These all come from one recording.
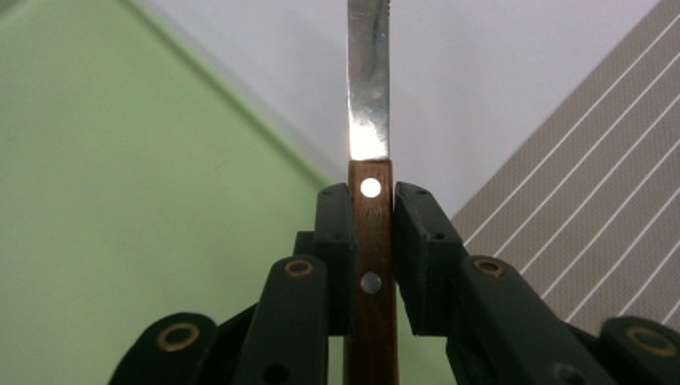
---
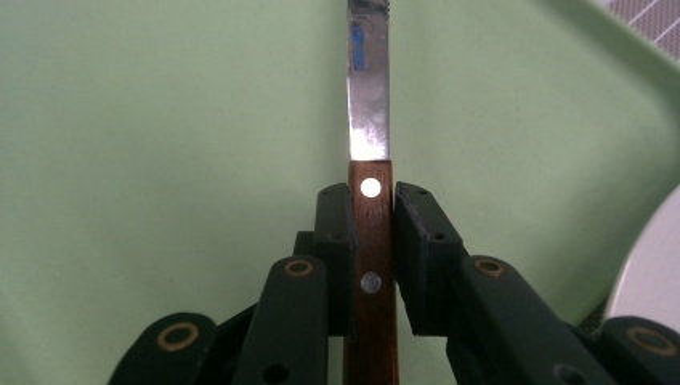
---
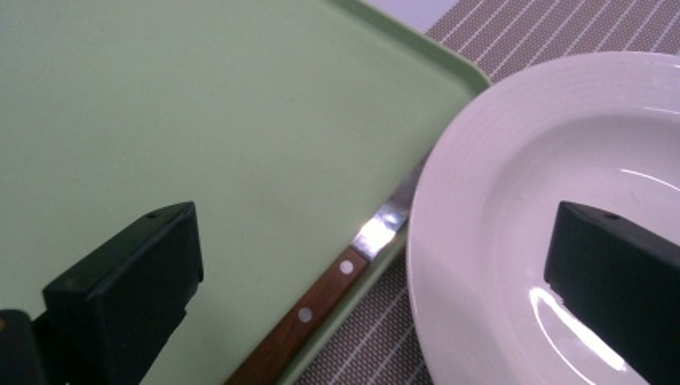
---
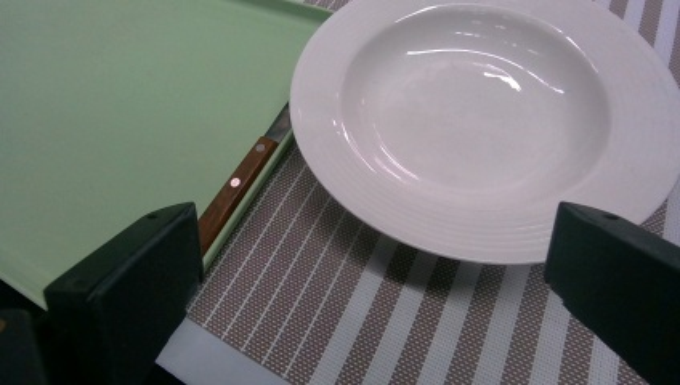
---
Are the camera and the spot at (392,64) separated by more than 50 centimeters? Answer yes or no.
no
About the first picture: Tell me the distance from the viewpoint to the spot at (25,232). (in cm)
18 centimeters
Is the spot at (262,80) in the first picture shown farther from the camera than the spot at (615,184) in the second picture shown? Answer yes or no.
yes
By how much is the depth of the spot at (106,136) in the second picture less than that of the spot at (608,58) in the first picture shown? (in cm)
3 centimeters
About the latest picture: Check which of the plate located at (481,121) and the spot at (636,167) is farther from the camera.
the plate located at (481,121)
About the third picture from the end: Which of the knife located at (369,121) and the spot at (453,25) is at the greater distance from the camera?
the spot at (453,25)
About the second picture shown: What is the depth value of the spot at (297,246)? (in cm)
9 centimeters
